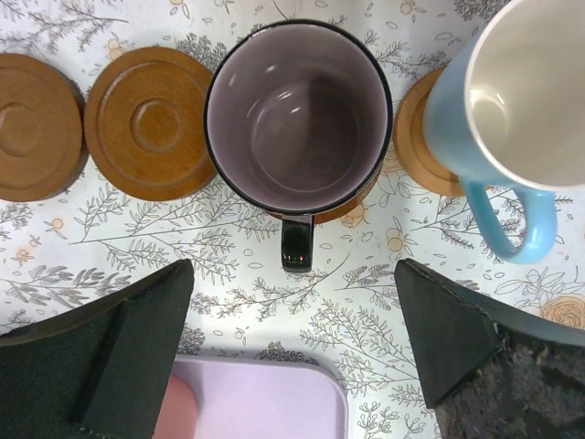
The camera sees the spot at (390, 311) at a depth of 26.8 cm.
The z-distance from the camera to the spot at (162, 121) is 26.0 cm.
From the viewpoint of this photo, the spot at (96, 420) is 7.9 cm away.
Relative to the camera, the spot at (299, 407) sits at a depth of 28.0 cm.
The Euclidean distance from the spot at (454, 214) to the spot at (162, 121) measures 22.2 cm.
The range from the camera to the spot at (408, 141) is 24.7 cm.
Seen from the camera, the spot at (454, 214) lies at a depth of 25.6 cm.
